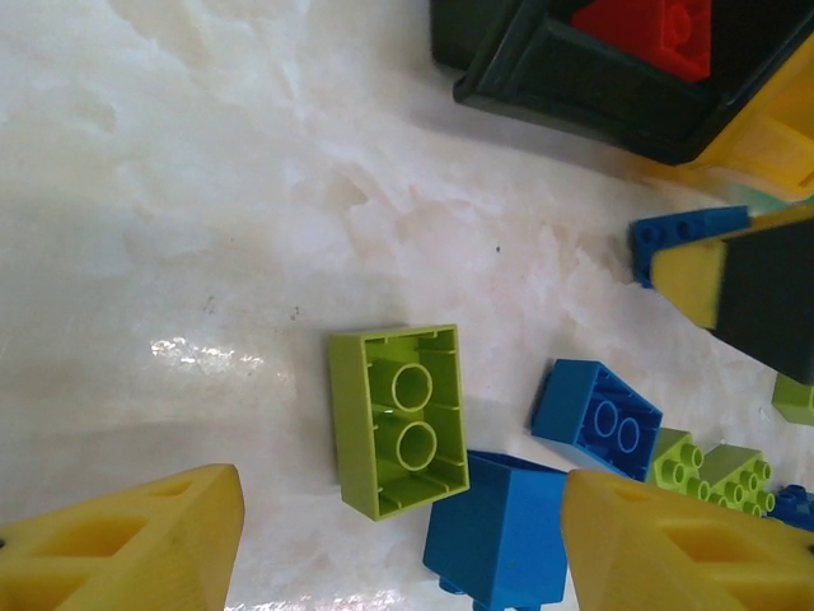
Prompt: Should I tell a person facing the camera to turn to their left from the tall blue brick at [656, 234] to find the lime brick at [397, 376]?
Response: No

Prompt: Would you agree or disagree with calling it a mistake to say the tall blue brick at [656, 234] is left of the gripper from the camera's view?
Response: Agree

Prompt: If the lime brick at [397, 376] and the tall blue brick at [656, 234] swapped places, would the lime brick at [397, 376] end up farther from the camera than it is now?
Response: Yes

Prompt: Suppose both were swapped for identical balls at the same spots. Which ball would appear tinier, the tall blue brick at [656, 234] or the lime brick at [397, 376]?
Response: The tall blue brick

Prompt: Starting a slow upward pan at the bottom of the picture, which would a viewer see before the other: the lime brick at [397, 376] or the tall blue brick at [656, 234]?
Response: The lime brick

Prompt: Scanning upward from the bottom edge of the image, which of the lime brick at [397, 376] or the tall blue brick at [656, 234] do you hit first?
Response: The lime brick

